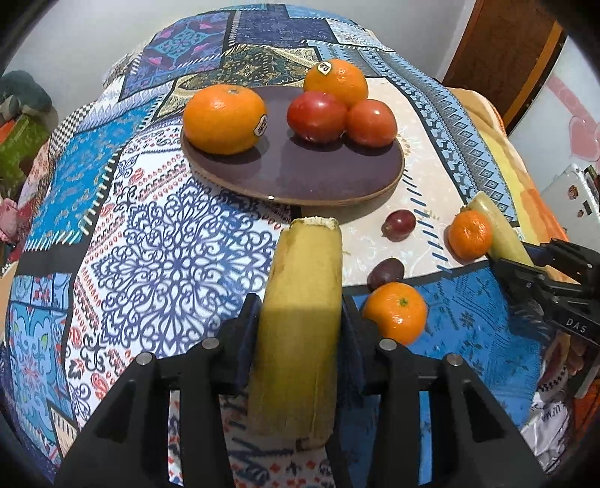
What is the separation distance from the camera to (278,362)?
0.281 ft

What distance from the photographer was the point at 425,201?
0.576ft

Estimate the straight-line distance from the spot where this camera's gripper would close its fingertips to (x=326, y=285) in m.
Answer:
0.03

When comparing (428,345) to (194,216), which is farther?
(194,216)

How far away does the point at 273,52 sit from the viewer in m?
0.27

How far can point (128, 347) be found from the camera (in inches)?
3.62

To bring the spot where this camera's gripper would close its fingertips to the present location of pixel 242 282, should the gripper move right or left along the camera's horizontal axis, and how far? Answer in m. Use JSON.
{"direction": "left", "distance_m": 0.032}

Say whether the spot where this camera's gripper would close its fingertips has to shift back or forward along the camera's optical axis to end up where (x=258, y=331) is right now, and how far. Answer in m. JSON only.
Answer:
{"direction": "back", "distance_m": 0.033}

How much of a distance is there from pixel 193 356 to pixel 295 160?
0.15 m

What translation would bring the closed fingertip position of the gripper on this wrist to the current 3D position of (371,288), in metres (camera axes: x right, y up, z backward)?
(0.042, 0.007, 0.000)

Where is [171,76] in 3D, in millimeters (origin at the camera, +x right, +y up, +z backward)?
(-218, 277, -265)

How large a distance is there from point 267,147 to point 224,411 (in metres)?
0.18

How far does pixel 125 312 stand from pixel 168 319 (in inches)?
1.25

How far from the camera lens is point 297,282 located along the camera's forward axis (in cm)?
10.3

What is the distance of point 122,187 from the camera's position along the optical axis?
5.98 inches

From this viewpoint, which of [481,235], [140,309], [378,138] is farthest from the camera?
[378,138]

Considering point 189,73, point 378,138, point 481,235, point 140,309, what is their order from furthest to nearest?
point 189,73 → point 378,138 → point 481,235 → point 140,309

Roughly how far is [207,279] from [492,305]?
205mm

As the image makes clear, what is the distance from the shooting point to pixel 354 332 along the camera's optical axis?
0.09 meters

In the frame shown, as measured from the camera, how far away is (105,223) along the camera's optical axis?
0.446 feet

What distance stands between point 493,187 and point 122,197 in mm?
373

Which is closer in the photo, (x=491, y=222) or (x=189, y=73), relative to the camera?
(x=491, y=222)

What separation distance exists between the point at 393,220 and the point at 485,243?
7.8 cm

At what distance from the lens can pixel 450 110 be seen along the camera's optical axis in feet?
0.73

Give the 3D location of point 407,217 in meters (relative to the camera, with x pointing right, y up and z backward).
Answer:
(0.072, 0.016, -0.144)

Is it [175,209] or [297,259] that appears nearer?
[297,259]

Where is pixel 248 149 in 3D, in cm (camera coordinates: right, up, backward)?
(-4.2, 7.4, -17.0)
